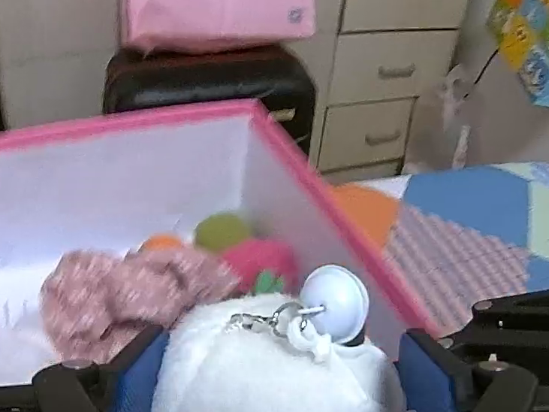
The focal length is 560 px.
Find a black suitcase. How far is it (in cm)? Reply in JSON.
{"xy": [207, 83], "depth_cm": 89.2}
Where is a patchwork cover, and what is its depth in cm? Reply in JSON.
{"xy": [500, 225], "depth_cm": 47.1}
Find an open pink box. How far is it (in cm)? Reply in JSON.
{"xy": [95, 128], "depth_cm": 31.8}
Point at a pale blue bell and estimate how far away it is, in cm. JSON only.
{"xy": [335, 297], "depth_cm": 14.9}
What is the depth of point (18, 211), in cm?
32.8
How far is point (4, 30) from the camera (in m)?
0.881
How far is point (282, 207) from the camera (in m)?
0.346
